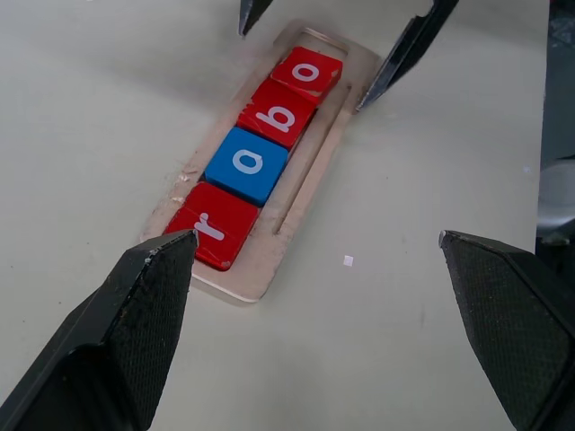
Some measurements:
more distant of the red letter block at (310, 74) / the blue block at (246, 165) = red letter block
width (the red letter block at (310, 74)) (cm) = 3
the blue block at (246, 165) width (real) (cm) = 3
